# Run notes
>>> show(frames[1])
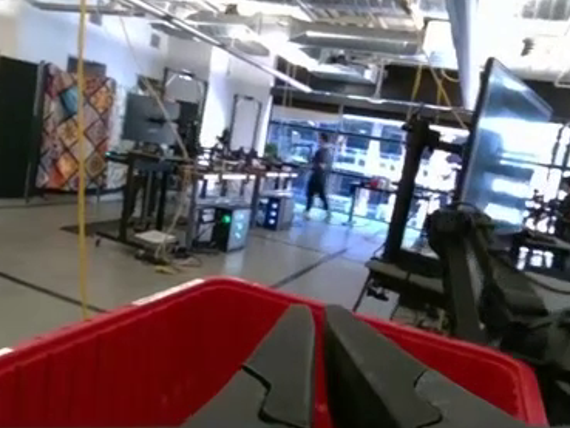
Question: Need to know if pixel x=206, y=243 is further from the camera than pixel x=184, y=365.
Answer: yep

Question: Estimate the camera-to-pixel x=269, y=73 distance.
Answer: Maybe 572 cm.

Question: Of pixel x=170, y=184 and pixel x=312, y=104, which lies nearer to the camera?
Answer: Pixel x=170, y=184 is in front.

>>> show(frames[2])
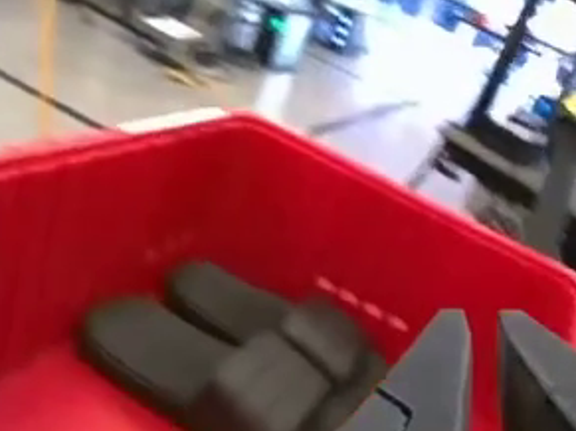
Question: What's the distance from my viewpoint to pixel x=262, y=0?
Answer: Roughly 469 cm.

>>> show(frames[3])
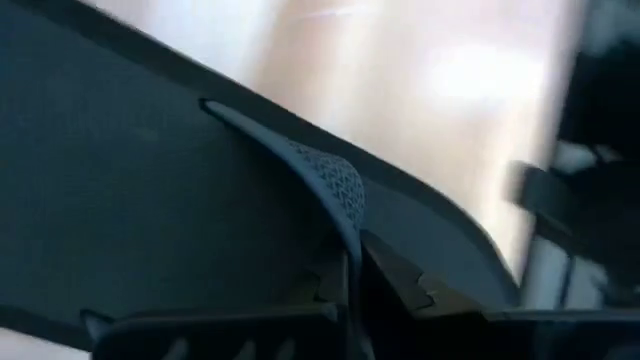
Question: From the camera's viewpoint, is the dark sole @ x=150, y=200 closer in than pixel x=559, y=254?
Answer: yep

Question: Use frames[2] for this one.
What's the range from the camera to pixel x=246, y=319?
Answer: 66 cm or so.

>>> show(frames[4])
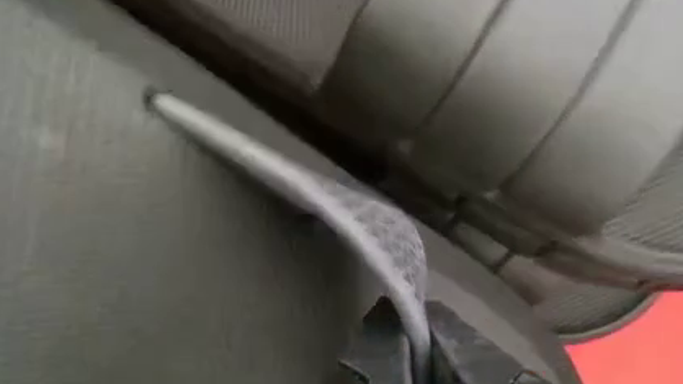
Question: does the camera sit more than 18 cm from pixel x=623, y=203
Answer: nope

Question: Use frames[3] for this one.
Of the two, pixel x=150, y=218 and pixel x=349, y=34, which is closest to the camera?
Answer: pixel x=150, y=218

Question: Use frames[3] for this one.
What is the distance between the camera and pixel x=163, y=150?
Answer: Close to 11 cm.

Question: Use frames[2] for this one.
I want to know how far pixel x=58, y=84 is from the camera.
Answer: Roughly 337 cm from the viewpoint.

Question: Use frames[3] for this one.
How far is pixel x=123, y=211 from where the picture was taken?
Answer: It's roughly 11 cm from the lens.

